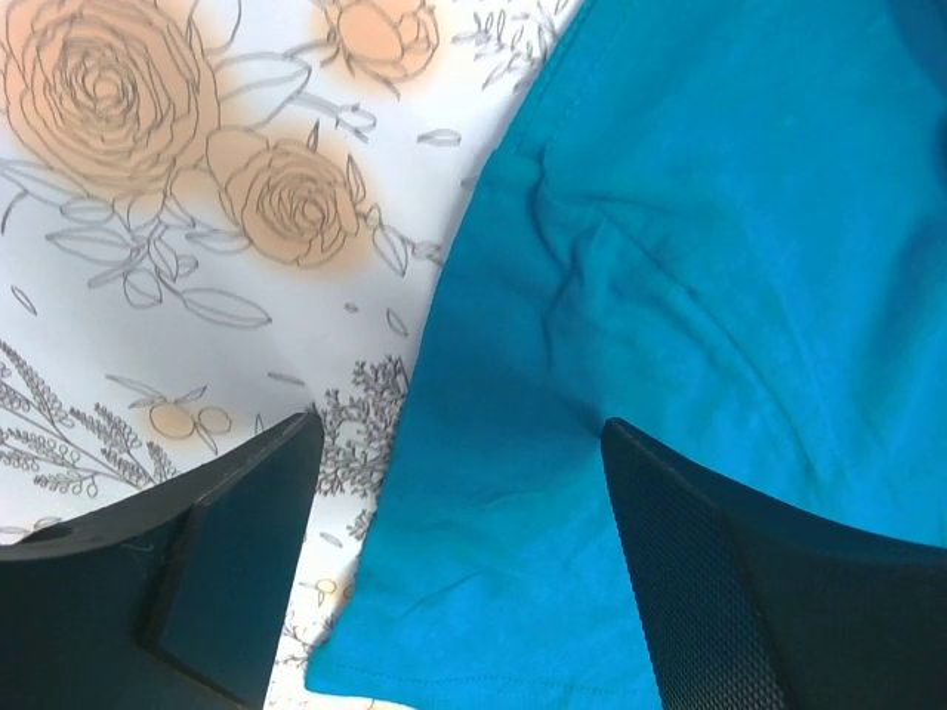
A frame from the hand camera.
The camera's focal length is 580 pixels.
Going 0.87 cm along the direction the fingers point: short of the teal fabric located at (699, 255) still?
Yes.
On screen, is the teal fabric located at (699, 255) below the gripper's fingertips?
No.
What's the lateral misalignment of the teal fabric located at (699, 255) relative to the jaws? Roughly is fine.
6 cm to the right.
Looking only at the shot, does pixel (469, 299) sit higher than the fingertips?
Yes.
